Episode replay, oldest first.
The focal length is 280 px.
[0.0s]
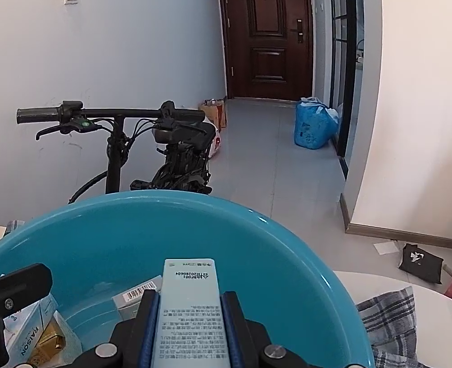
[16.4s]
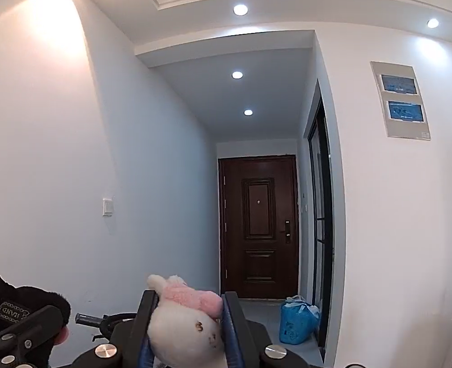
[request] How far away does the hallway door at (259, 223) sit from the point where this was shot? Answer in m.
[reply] 4.14
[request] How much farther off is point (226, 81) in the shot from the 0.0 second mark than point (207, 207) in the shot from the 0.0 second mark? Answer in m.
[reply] 3.58
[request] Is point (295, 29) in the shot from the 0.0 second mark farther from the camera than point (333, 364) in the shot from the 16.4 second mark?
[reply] Yes
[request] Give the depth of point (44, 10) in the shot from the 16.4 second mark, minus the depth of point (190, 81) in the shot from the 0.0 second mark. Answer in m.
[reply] -1.53
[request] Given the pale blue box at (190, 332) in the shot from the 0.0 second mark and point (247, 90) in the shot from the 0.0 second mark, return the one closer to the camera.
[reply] pale blue box at (190, 332) in the shot from the 0.0 second mark
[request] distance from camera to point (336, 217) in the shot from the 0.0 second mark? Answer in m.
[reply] 1.58
